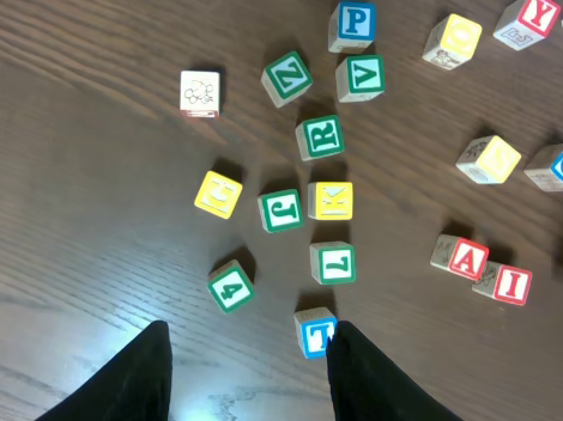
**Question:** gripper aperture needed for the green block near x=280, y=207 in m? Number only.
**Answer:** 0.032

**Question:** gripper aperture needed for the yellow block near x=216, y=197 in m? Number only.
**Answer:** 0.031

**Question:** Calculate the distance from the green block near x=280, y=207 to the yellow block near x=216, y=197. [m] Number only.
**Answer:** 0.052

